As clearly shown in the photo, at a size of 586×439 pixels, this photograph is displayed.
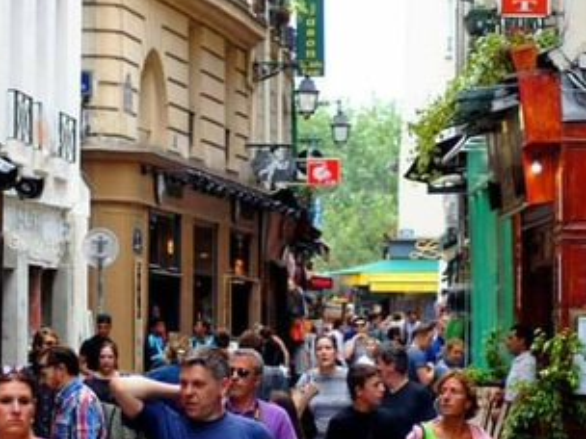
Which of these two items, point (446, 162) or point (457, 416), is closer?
point (457, 416)

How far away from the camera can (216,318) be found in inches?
1851

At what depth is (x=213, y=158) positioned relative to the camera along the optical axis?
47.0 meters

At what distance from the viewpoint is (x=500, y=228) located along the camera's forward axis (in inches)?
1114

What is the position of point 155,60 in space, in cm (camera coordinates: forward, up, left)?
(4204, 277, 240)

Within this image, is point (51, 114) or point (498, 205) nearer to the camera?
point (498, 205)

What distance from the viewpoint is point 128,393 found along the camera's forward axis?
390 inches

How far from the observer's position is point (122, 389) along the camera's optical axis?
9894 millimetres

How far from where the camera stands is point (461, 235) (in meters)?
36.5

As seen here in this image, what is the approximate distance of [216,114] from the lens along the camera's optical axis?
155 feet

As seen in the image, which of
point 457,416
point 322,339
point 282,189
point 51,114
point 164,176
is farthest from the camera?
point 282,189

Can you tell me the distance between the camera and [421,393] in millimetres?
14600

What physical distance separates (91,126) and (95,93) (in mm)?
530

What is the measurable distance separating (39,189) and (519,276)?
6.70m

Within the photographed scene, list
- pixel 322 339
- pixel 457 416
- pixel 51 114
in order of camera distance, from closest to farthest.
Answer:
pixel 457 416, pixel 322 339, pixel 51 114

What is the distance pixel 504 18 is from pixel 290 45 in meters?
33.2

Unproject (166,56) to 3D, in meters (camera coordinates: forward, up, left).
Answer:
(42.47, 2.87, 2.22)

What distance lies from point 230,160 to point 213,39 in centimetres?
338

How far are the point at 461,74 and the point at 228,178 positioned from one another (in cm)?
2331

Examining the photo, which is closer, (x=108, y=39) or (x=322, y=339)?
(x=322, y=339)

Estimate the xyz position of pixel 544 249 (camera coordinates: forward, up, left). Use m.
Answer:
(23.93, -0.30, -2.51)

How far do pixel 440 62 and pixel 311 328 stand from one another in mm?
18504

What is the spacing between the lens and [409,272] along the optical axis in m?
65.4
